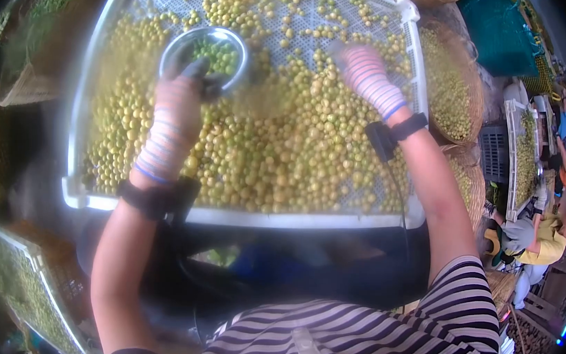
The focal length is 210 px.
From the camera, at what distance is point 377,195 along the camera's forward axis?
0.431 m

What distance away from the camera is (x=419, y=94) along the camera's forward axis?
395mm

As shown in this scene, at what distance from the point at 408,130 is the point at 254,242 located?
0.402m

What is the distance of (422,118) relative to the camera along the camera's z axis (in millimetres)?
275

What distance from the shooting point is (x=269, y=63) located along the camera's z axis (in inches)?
14.23

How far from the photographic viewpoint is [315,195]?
0.395 m

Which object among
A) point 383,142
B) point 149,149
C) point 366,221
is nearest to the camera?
point 149,149

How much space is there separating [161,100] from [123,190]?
10.4 cm

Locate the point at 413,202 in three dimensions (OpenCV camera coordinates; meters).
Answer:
(0.305, 0.059, 0.428)

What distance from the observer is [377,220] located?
1.307 feet

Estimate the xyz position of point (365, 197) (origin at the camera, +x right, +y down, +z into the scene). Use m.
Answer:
(0.172, 0.042, 0.420)

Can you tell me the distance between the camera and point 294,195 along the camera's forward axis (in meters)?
0.384

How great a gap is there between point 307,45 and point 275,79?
112 millimetres

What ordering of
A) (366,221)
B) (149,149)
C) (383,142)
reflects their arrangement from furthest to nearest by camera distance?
(366,221)
(383,142)
(149,149)

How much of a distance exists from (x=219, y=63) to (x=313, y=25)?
22.7cm

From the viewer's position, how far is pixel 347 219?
38.9cm

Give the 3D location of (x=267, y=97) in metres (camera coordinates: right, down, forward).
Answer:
(-0.028, -0.145, 0.368)

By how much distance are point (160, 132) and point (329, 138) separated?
0.294 meters

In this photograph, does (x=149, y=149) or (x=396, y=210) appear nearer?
(x=149, y=149)

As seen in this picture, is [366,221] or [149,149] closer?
[149,149]

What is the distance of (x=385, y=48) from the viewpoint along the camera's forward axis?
1.290ft

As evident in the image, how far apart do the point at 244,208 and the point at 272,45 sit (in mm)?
322
